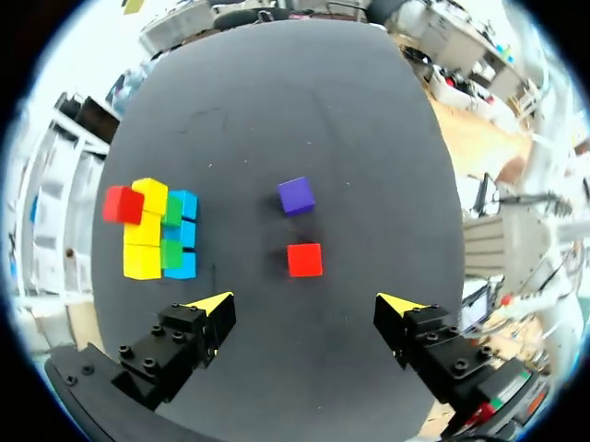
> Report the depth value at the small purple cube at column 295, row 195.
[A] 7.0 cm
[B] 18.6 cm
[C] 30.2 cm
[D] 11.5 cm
B
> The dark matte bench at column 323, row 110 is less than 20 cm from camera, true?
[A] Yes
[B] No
B
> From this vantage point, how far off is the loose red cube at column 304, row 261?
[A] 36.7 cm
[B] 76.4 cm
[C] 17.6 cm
C
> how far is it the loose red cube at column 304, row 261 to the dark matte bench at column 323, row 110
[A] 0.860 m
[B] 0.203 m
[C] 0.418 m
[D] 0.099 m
B
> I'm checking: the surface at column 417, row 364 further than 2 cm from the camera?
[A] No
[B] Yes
B
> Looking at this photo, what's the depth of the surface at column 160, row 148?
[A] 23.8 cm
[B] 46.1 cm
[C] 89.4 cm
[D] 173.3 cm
A
